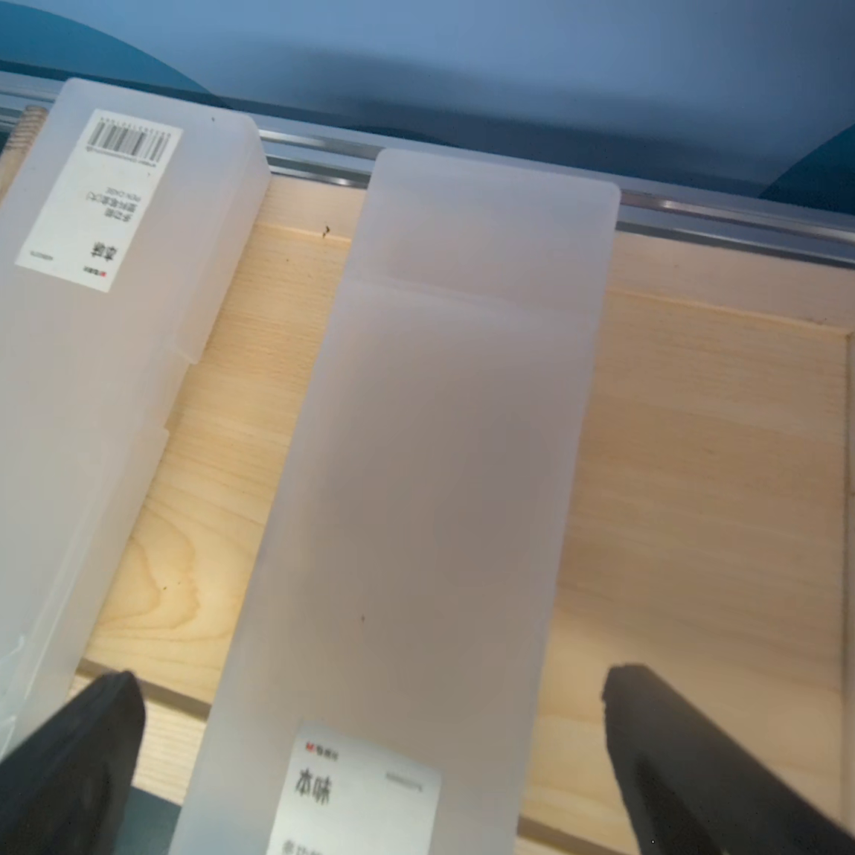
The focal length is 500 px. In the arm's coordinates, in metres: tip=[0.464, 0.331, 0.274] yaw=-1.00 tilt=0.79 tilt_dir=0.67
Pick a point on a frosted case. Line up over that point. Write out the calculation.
Frosted case: at (445, 463)
Going straight down, the gripper lands at: (374, 695)
Error right in the picture ≈ 0.019 m
Error up in the picture ≈ 0.052 m
Picture right, in the arm's axes = (cos(yaw), sin(yaw)) = (cos(-1.00), sin(-1.00)) = (0.540, -0.841)
Picture up, in the arm's axes = (-sin(yaw), cos(yaw)) = (0.841, 0.540)
Move = error right × picture right + error up × picture up = 0.019 × (0.540, -0.841) + 0.052 × (0.841, 0.540) = (0.054, 0.012) m
Goal = tip + move = (0.464, 0.331) + (0.054, 0.012) = (0.518, 0.343) m
Length of the move = √(0.054² + 0.012²) = 0.055 m
Lined up before moving (within 0.02 m)? 0.055 ≥ 0.02, so no
